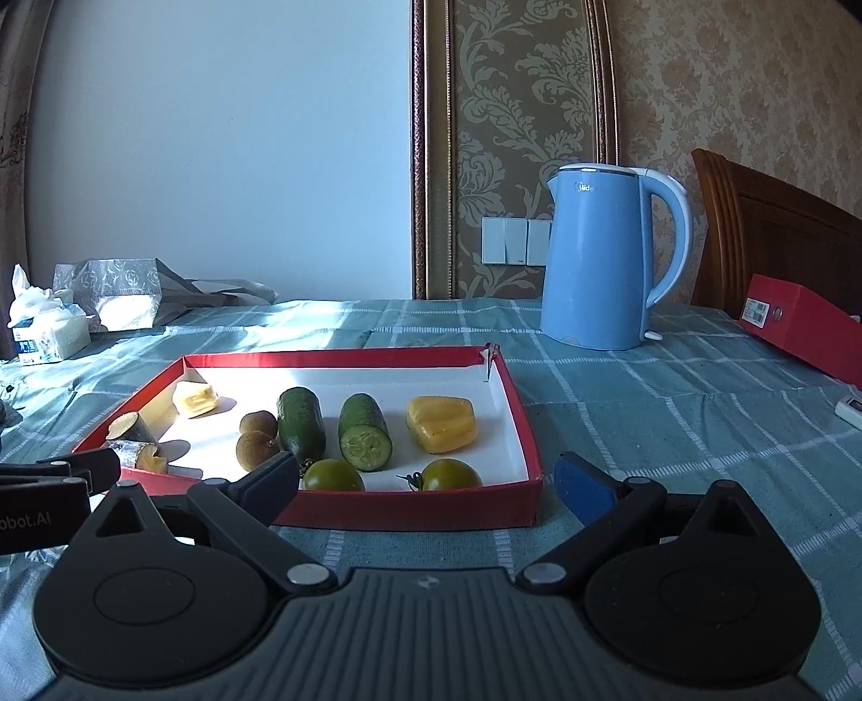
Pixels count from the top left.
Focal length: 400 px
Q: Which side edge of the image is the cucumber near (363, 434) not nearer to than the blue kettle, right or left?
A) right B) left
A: A
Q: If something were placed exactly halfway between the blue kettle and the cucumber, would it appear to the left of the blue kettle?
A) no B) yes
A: B
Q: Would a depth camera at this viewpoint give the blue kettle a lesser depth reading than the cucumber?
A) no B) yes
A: A
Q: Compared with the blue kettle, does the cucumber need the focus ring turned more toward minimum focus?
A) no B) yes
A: B
